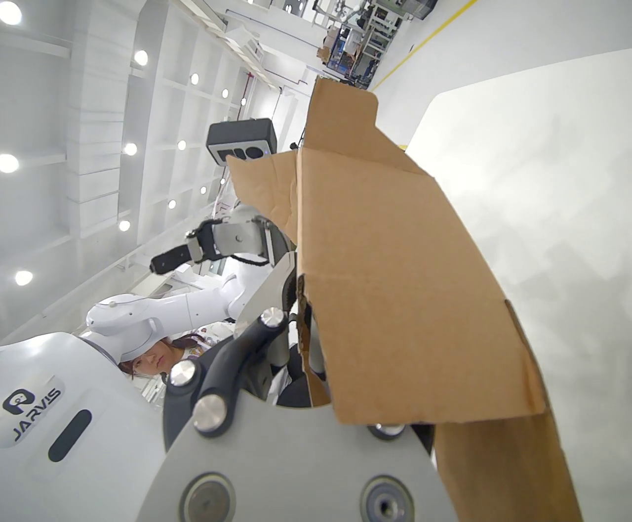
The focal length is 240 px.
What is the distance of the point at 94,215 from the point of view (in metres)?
3.932

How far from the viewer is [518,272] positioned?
0.692 feet

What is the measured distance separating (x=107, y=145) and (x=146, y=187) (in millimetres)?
986

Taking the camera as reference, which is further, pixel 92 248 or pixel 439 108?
pixel 92 248

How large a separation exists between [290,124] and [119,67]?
340.1cm

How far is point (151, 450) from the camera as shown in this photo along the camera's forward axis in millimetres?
332

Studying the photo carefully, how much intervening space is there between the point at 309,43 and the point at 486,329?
5.559 m

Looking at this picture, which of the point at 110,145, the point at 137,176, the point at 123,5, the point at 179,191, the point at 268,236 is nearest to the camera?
the point at 268,236

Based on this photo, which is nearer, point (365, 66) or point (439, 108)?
point (439, 108)

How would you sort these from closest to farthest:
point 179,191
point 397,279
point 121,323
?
point 397,279 → point 121,323 → point 179,191

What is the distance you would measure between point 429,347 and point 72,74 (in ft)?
15.724

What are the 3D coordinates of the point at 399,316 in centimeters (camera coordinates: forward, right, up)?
(7.1, 2.6, -2.2)

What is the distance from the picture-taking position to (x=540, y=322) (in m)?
0.177

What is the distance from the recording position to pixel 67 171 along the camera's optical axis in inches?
131.67

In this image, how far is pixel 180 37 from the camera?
151.14 inches

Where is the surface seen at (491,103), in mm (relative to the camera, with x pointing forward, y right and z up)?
(322, 257, 205)

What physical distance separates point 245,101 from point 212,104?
3.392 ft

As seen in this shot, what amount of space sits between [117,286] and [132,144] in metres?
2.788

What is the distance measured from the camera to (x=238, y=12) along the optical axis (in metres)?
3.963

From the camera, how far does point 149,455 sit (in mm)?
326

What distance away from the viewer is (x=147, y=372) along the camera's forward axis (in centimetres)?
82.8

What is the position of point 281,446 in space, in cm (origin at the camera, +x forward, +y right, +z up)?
(5.0, -0.7, -4.5)

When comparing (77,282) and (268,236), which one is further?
(77,282)
